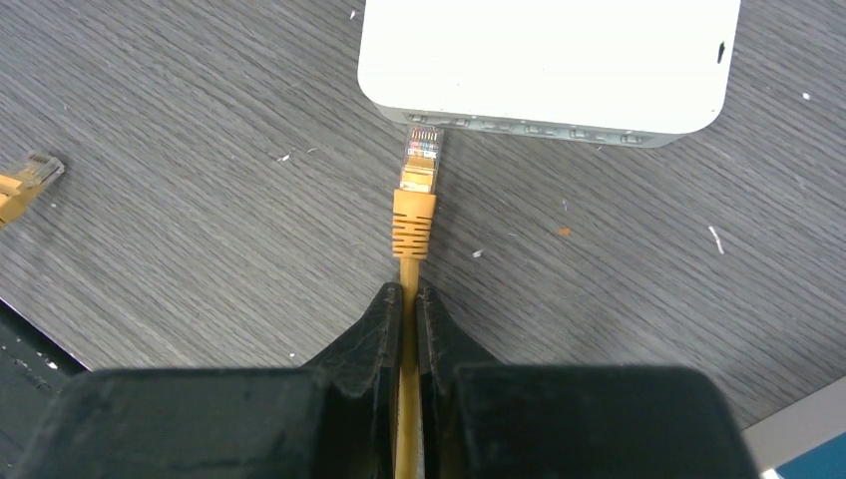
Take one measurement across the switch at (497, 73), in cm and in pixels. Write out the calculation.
True size ≈ 10.3 cm
Edge pixels: (357, 73), (728, 73)
Apparent size = 728 − 357 = 371 px
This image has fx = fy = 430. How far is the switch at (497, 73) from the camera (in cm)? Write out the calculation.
Distance from the camera = focal length × true size ÷ apparent size = 430 × 10.3 ÷ 371 = 11.9 cm
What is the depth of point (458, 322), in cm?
15.0
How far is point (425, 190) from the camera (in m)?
0.133
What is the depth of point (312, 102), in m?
0.154
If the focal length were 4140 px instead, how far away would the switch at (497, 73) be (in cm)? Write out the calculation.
Distance from the camera = focal length × true size ÷ apparent size = 4140 × 10.3 ÷ 371 = 114.9 cm
